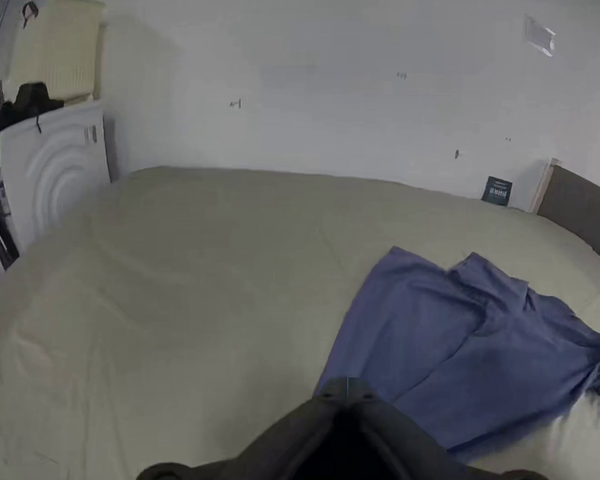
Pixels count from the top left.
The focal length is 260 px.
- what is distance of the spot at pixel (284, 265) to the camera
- ~45.8 cm
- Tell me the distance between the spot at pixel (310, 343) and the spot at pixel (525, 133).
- ~143.6 cm
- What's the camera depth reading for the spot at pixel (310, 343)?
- ~31.3 cm
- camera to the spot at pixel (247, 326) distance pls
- ~33.4 cm
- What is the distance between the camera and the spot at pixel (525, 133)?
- ~91.6 cm
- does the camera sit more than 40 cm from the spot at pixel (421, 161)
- yes
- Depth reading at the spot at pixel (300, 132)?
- ~103.5 cm
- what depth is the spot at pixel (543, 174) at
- ~97.6 cm
